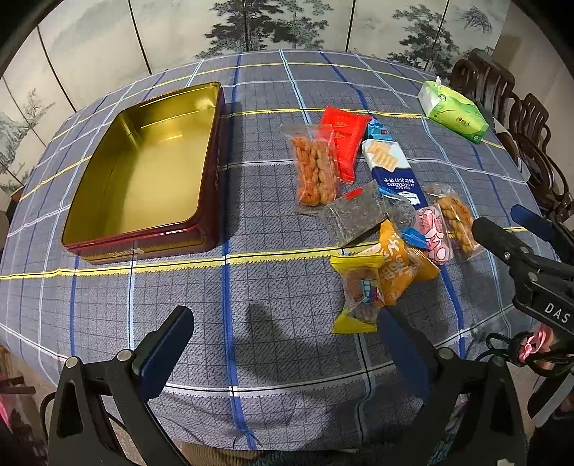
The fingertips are 43 millimetres off the table.
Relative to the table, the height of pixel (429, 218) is 39 millimetres.
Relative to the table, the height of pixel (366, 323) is 33 millimetres.
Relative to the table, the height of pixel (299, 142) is 33 millimetres.
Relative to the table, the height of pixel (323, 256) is 0 millimetres.
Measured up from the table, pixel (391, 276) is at 23 millimetres.
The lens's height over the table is 176 millimetres.
